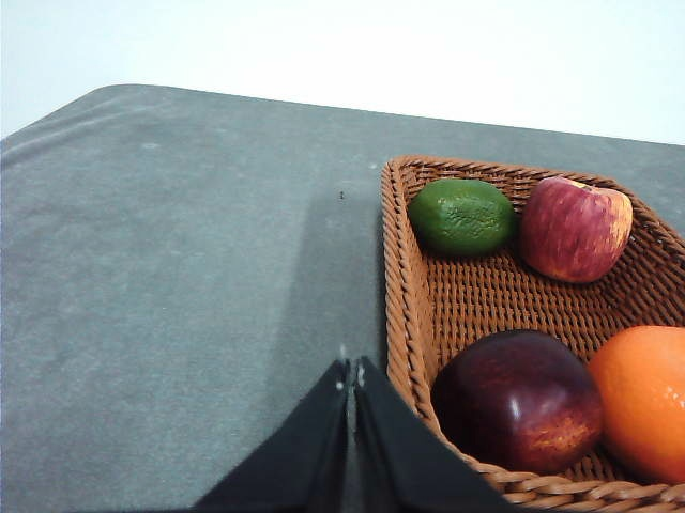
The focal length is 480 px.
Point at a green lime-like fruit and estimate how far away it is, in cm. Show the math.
Position in the image: (462, 217)
Opposite edges: (460, 179), (464, 256)
Size in pixels = sqrt((464 - 460)^2 + (256 - 179)^2) = 77 px
Actual size ≈ 5.6 cm
Distance from the camera = focal length * actual size / size in pixels = 480 * 5.6 / 77 = 34.9 cm
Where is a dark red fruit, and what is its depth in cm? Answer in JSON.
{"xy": [519, 399], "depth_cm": 19.0}
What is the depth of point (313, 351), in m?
0.290
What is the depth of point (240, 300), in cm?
32.3
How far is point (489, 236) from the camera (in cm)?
34.8
